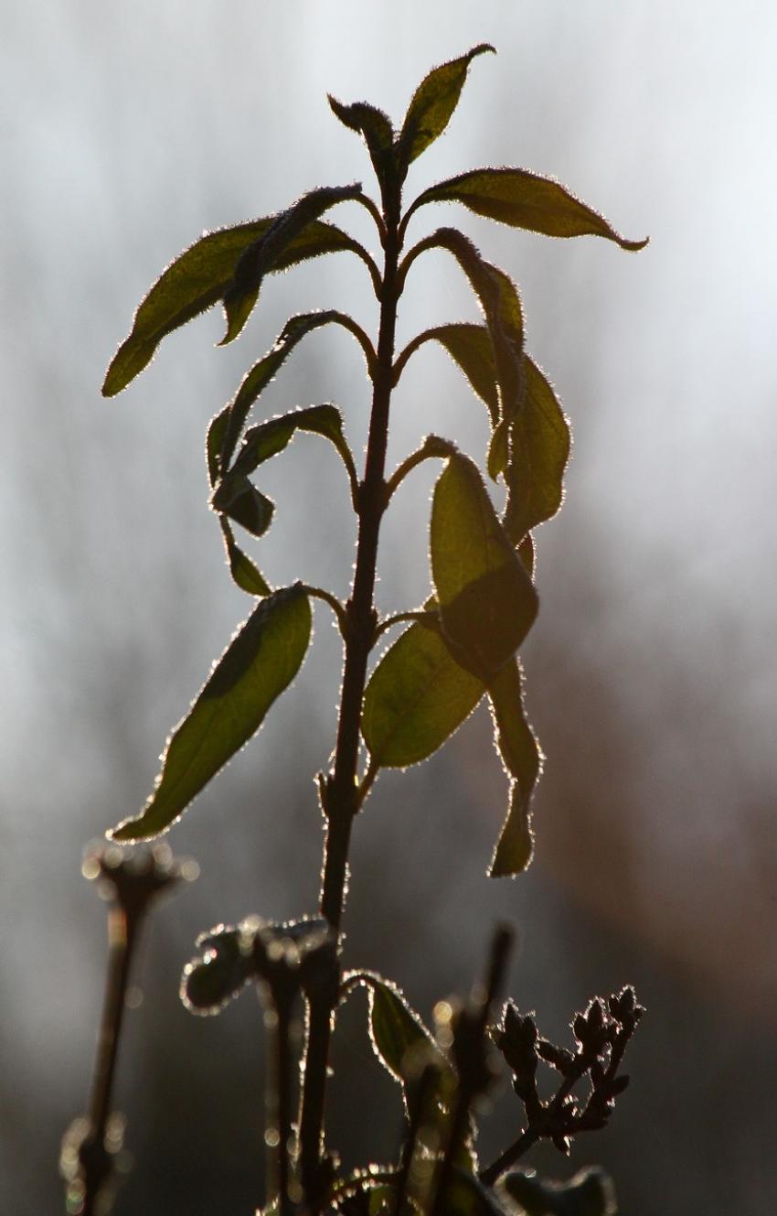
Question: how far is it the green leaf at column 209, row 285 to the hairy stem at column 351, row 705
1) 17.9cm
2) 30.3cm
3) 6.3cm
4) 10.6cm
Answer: 4

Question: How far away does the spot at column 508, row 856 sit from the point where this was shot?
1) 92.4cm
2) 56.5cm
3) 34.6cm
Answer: 3

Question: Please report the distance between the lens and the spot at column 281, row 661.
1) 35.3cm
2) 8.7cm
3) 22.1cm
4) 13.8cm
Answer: 1

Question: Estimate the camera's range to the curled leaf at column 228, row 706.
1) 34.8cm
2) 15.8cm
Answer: 1

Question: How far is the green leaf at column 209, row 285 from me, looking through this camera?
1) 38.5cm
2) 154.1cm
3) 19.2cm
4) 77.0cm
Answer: 1

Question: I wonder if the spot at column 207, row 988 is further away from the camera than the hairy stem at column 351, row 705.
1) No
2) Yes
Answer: 1

